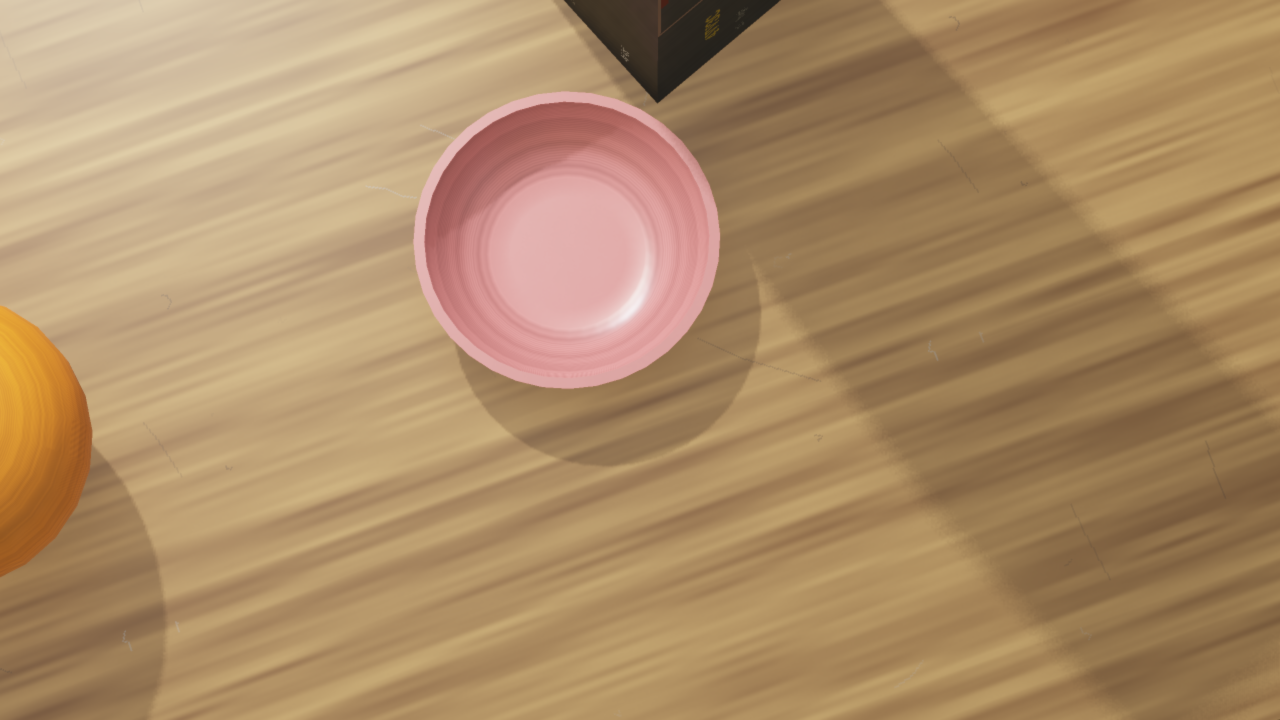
camera to the bowl located at (566, 240) distance pls
In millimetres, please. A rough figure will do. Return JSON. -> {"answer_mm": 962}
What's the length of the vector from the bowl located at (566, 240) to the spot at (694, 53)? In millimetres, please. A rough figure will do. Return JSON. -> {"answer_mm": 64}
Let me know the depth of the spot at (1162, 337). In millimetres, please. A rough figure will do. Return JSON. -> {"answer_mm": 960}
How far away from the viewer does the spot at (10, 553) sit? In millimetres, please. A rough figure will do. Return JSON. -> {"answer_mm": 900}
Give me the depth of the spot at (587, 213). In millimetres, please. A rough figure will do. Return JSON. -> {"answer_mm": 964}
